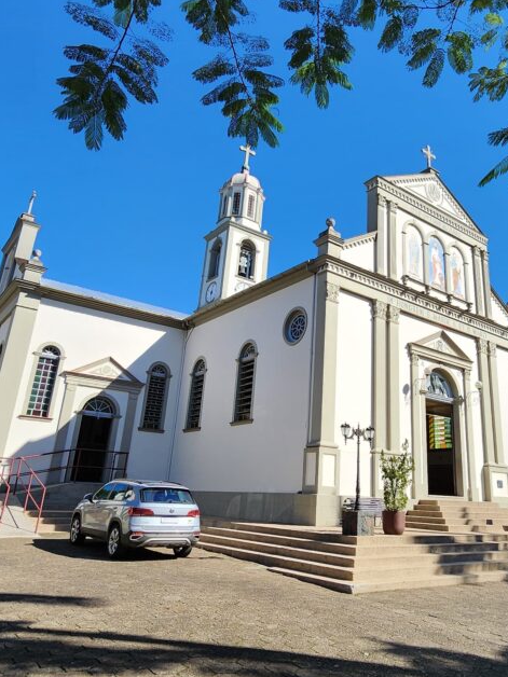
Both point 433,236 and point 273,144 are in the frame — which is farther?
point 433,236

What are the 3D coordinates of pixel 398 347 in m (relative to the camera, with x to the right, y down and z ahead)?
(4.60, 0.24, 16.68)

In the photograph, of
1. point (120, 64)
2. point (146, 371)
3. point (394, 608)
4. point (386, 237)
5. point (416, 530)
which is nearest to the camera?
point (120, 64)

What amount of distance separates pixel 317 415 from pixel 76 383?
33.1ft

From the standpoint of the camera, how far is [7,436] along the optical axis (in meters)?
19.5

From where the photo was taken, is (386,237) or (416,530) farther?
(386,237)

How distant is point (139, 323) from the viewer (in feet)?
73.9

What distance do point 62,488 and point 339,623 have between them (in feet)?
46.9

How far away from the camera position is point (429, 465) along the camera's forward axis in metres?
19.2

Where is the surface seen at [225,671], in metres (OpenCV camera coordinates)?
(-0.18, 2.78, 4.93)

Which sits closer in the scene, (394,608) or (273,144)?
(273,144)

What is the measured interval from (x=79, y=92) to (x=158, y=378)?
62.9 feet

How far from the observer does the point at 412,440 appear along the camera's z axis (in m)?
16.4

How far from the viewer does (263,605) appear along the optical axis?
7.77 metres

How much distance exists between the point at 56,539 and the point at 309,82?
46.5 feet

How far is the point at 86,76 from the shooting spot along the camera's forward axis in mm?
3693

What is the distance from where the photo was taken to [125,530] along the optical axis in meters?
11.9

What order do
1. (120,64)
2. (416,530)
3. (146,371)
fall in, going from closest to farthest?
(120,64) → (416,530) → (146,371)

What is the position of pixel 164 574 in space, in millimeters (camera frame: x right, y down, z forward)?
(-1428, 3985, 10032)

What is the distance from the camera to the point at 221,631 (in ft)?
20.5

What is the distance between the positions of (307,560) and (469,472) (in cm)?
870

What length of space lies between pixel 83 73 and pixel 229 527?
13.5 meters

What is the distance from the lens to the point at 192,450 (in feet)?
67.3
